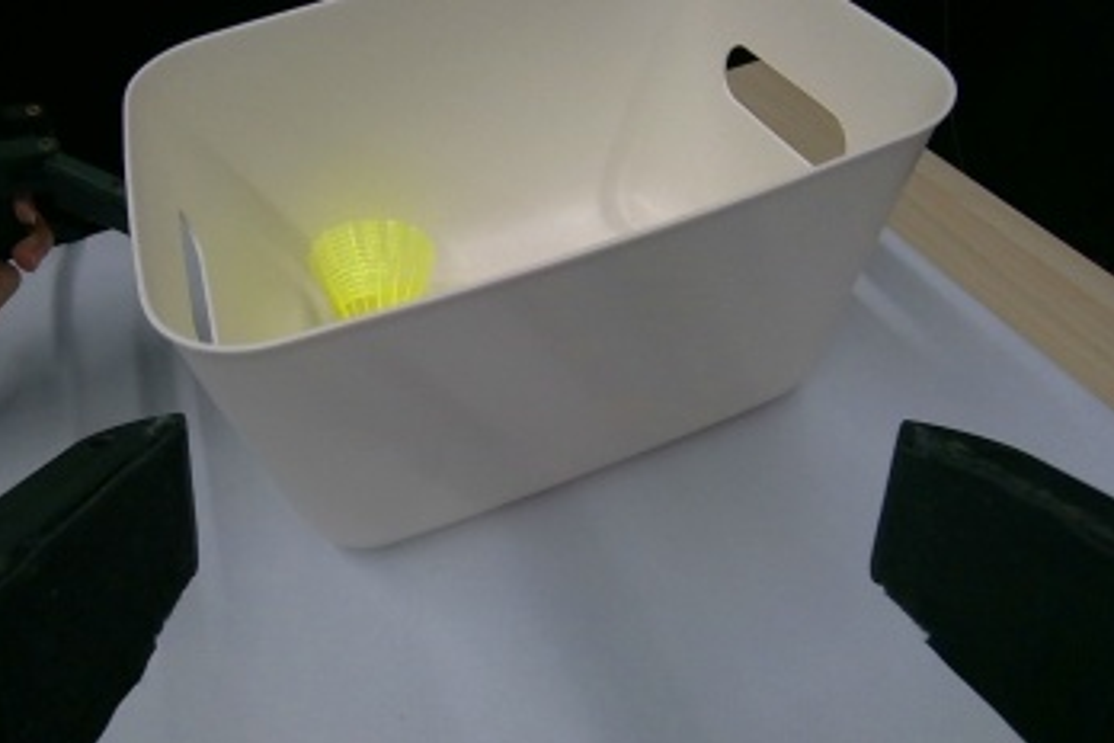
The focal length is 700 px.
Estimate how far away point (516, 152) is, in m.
0.369
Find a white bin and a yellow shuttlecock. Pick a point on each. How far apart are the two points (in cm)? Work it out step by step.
White bin: at (536, 126), depth ≈ 36.4 cm
Yellow shuttlecock: at (372, 257), depth ≈ 34.3 cm
Offset across the image ≈ 11.0 cm
Depth offset = 36.4 - 34.3 = 2.1 cm
Straight-line distance = sqrt(offset across the image^2 + depth offset^2) = sqrt(11.0^2 + 2.1^2) = 11.2 cm
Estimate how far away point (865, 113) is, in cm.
25.0
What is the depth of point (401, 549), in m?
0.298
